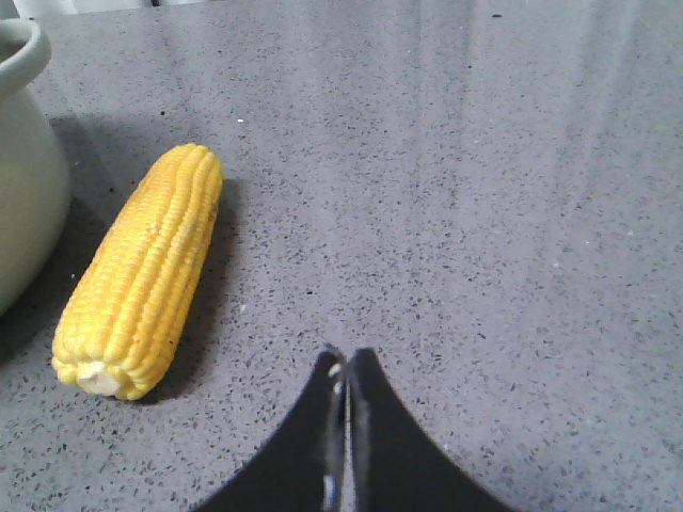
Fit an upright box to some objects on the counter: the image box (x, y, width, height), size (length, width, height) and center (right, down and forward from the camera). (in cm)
yellow corn cob: [52, 144, 171, 256], [14.8, 4.2, 4.6], [-8.9, 0.1, 27.0] cm

